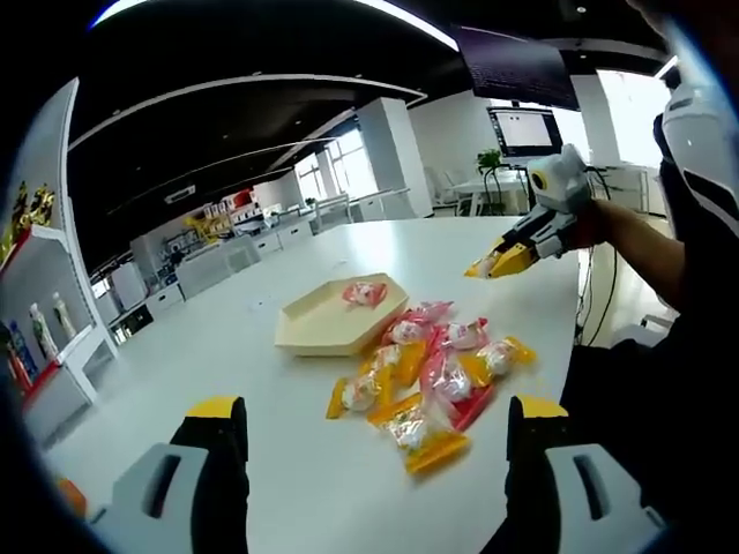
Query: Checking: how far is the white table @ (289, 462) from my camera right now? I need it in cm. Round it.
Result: 16 centimetres
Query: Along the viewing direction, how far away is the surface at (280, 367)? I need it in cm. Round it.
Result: 30 centimetres
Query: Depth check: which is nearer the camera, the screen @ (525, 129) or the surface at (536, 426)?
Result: the surface at (536, 426)
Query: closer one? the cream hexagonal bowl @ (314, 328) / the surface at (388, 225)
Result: the cream hexagonal bowl @ (314, 328)
